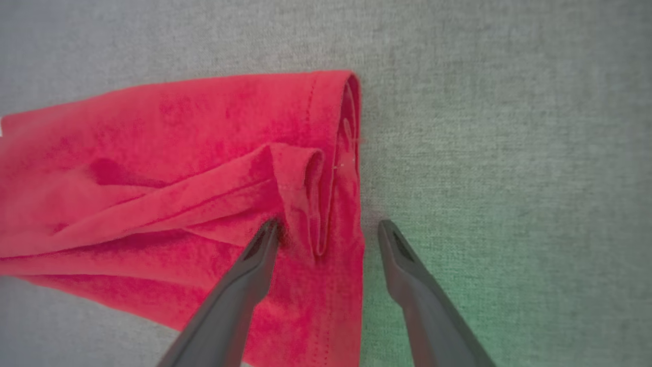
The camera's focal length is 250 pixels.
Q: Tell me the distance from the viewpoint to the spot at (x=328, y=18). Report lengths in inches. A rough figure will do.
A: The depth is 4 inches.
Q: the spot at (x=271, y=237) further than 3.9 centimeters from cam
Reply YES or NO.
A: YES.
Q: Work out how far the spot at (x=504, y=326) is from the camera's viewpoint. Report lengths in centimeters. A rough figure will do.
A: 9 centimeters or so.
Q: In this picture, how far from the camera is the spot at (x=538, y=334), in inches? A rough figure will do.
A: It's roughly 4 inches from the lens.
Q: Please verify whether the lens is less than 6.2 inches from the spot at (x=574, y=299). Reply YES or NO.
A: YES.
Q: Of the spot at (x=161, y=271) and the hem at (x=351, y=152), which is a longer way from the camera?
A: Looks like the spot at (x=161, y=271).
